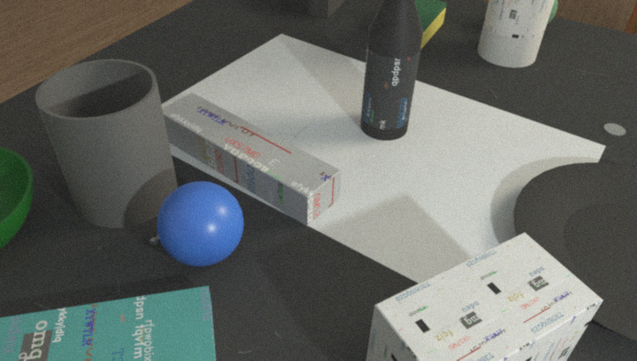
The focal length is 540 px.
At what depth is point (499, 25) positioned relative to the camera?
0.670m

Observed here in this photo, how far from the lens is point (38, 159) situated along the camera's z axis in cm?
53.2

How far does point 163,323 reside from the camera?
371mm

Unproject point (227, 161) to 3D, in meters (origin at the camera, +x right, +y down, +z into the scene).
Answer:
(-0.085, -0.018, 0.500)

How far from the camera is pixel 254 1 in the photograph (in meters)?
0.834

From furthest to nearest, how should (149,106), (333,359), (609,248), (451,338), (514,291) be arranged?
1. (609,248)
2. (149,106)
3. (333,359)
4. (514,291)
5. (451,338)

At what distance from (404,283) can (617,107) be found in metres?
0.386

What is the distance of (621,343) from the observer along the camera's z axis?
39.0cm

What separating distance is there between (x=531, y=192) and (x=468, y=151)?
8.8 cm

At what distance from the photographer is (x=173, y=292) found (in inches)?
15.37

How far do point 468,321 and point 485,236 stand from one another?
0.540 ft

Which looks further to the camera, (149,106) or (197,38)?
(197,38)

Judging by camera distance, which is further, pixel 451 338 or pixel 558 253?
pixel 558 253

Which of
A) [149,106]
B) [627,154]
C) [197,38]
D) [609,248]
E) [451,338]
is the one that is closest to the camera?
[451,338]

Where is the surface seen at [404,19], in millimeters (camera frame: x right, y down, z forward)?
(78, -146, 488)

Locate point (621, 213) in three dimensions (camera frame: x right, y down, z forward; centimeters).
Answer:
(27.5, 3.0, 48.6)

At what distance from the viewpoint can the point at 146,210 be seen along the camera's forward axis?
46.5 centimetres

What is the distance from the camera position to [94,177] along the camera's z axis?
427 millimetres

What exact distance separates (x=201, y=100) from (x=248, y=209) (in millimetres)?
141

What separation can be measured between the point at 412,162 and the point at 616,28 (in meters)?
2.251

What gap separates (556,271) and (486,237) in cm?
12.0

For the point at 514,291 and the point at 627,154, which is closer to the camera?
the point at 514,291

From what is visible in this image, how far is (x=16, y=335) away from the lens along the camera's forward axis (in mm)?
361
